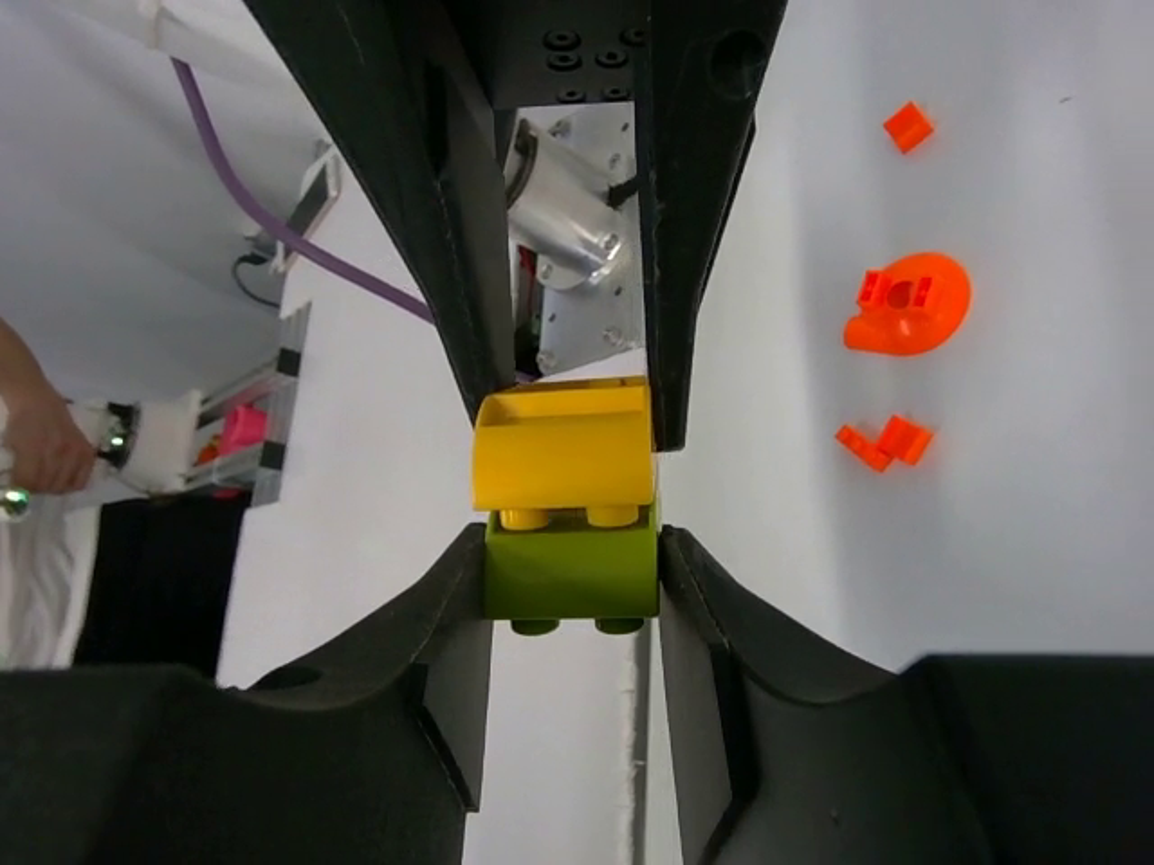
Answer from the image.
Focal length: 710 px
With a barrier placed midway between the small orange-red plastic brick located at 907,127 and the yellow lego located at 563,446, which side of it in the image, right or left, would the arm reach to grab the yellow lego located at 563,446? left
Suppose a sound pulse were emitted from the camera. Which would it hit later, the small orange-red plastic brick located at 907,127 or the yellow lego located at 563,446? the small orange-red plastic brick
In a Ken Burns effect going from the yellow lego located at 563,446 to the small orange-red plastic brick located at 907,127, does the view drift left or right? right
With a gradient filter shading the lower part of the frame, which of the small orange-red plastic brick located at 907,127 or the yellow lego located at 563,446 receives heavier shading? the yellow lego
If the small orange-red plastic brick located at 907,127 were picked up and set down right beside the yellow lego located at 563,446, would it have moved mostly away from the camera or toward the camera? toward the camera
